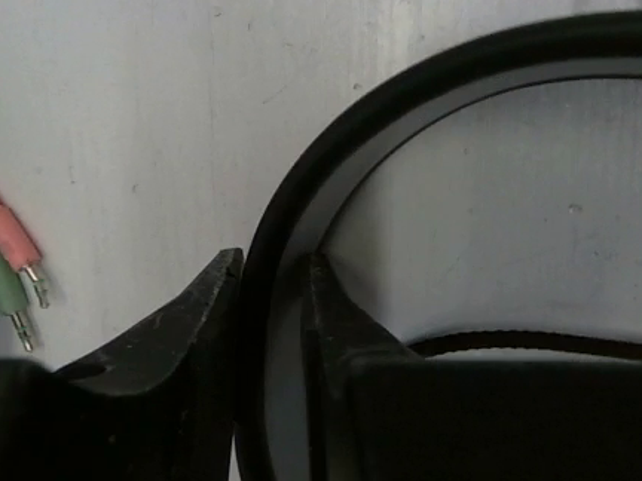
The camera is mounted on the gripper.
### Estimate the distance between the camera and the headphones at column 455, row 63.
112 mm.

### Estimate the true distance between the headphones at column 455, row 63 and the point at column 263, row 357.
78 mm.

### Determine whether the point at column 535, row 123 is located at a distance greater than 290 mm from the camera.
No.

### Depth check: is the point at column 263, row 357 in front of the point at column 211, row 232 from the camera's point of view?
Yes.

